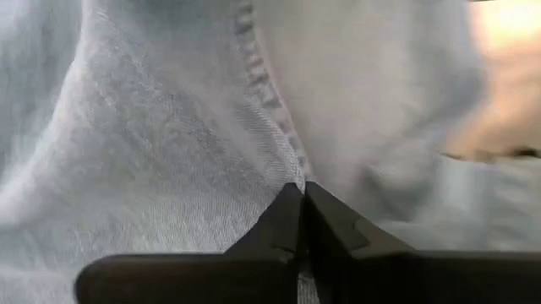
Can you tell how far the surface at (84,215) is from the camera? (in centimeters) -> About 11.9 cm
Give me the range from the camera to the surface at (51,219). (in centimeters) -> About 11.8 cm
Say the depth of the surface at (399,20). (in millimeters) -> About 127 mm
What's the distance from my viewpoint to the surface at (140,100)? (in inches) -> About 4.5 in
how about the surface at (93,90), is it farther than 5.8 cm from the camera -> Yes
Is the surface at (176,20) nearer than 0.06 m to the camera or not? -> No
